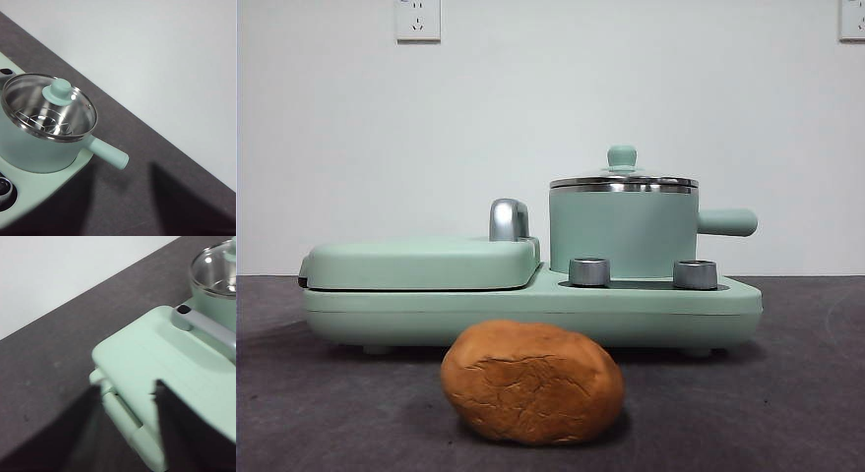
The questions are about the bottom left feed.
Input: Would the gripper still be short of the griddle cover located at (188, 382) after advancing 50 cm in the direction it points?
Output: Nope.
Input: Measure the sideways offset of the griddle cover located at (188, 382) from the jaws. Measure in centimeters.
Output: Right 7.4 cm.
